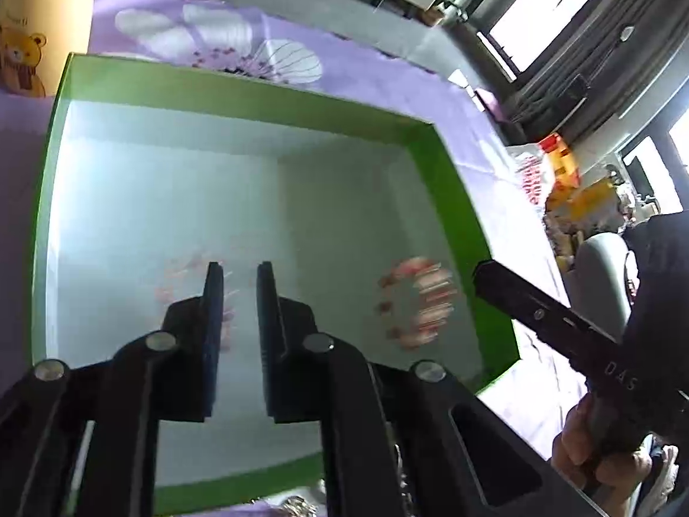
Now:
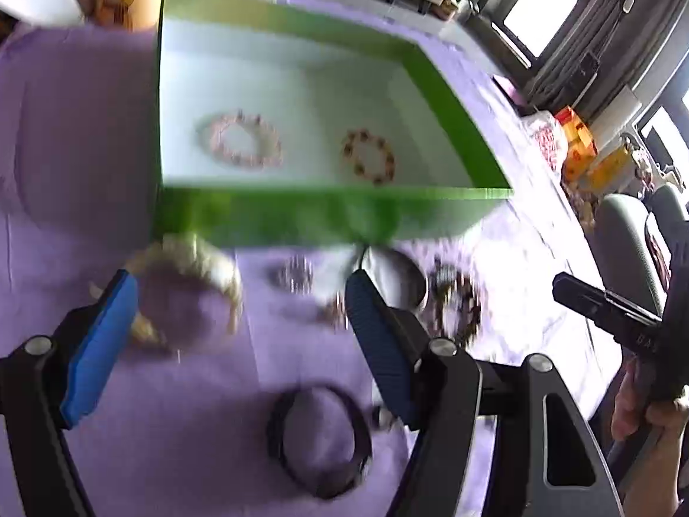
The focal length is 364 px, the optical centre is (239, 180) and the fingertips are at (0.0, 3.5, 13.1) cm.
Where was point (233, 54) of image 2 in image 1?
[175, 142]
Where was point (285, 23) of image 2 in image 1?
[250, 103]
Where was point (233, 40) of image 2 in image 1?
[174, 124]
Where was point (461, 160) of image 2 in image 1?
[466, 298]
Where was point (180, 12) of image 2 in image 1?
[90, 94]
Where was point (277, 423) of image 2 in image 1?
out of view
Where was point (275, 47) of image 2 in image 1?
[236, 131]
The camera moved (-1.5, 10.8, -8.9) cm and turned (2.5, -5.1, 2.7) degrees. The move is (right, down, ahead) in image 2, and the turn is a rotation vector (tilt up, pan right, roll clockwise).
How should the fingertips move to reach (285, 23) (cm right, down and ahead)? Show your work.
In image 1: (250, 103)
Lens distortion: too large to triangulate
Estimated depth ~ 31.7 cm
Right of the camera ~ 4.3 cm
Down from the camera ~ -14.6 cm
Offset = (right, down, depth) - fingertips = (4.3, -14.6, 31.7) - (0.0, 3.5, 13.1) = (4.3, -18.1, 18.6) cm
Between the fingers? no
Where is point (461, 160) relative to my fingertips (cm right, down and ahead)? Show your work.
In image 1: (466, 298)
Lens distortion: too large to triangulate
Estimated depth ~ 29.4 cm
Right of the camera ~ 20.7 cm
Down from the camera ~ -1.8 cm
Offset = (right, down, depth) - fingertips = (20.7, -1.8, 29.4) - (0.0, 3.5, 13.1) = (20.7, -5.3, 16.3) cm
Between the fingers? no
